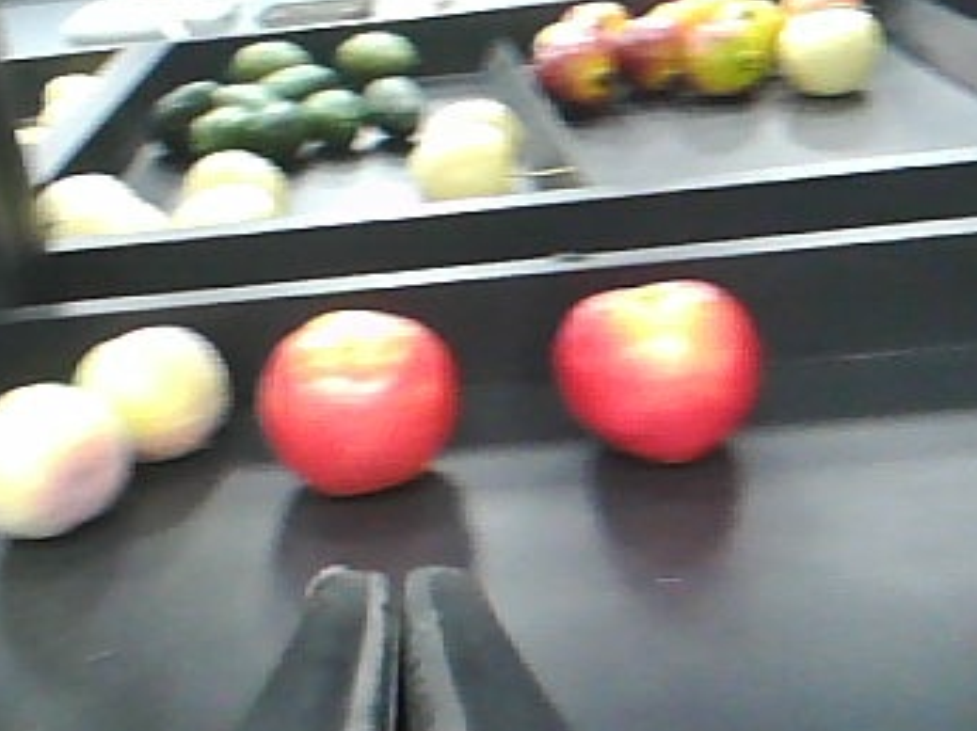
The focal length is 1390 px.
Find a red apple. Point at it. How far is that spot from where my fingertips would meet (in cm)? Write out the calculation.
Where the fingertips would meet: at (389, 679), depth ~ 12.0 cm
Red apple: at (659, 362), depth ~ 68.7 cm
Forward = object depth - fingertip depth = 68.7 - 12.0 = 56.7 cm
Right of the fingertips ~ 13.3 cm
Down from the fingertips ~ -1.5 cm
Total distance = sqrt(forward**2 + right**2 + down**2) = sqrt(56.7**2 + 13.3**2 + (-1.5)**2) = 58.3 cm
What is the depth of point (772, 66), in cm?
138.8
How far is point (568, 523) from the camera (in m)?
0.680
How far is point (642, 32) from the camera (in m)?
1.397
